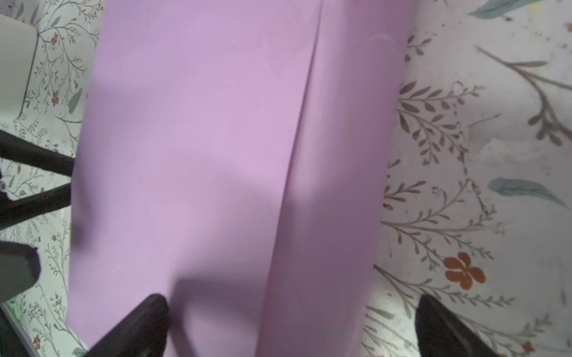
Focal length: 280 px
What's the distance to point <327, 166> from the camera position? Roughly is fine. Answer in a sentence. Relative to the camera, point <327, 166> sits at a depth of 0.08 metres.
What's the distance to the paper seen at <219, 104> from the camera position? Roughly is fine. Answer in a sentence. Relative to the camera, the paper seen at <219, 104> sits at a depth of 0.09 metres.
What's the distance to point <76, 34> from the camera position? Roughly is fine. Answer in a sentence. Relative to the camera, point <76, 34> sits at a depth of 0.31 metres.
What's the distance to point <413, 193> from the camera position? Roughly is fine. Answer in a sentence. Relative to the camera, point <413, 193> sits at a depth of 0.13 metres.
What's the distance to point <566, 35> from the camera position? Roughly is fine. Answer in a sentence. Relative to the camera, point <566, 35> sits at a depth of 0.10 metres.
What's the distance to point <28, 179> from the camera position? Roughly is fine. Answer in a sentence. Relative to the camera, point <28, 179> sits at a depth of 0.36 metres.
